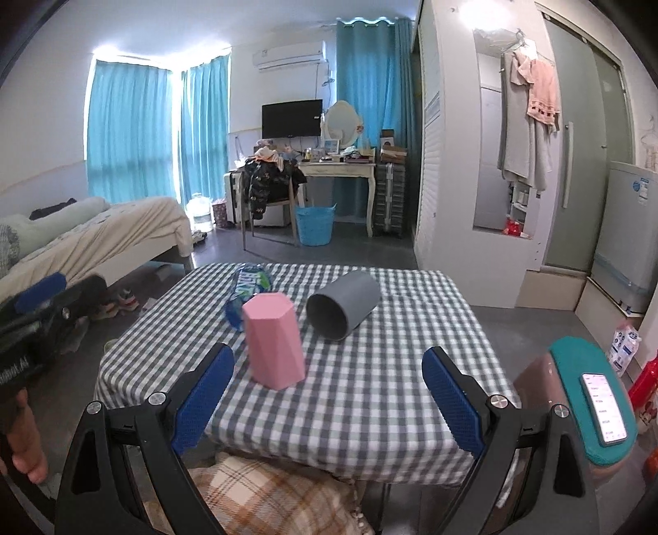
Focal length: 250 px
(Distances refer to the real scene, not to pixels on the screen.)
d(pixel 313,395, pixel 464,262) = 120.5 cm
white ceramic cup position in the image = No white ceramic cup in this image
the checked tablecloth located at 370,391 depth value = 25.9 cm
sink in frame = No
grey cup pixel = 344,305
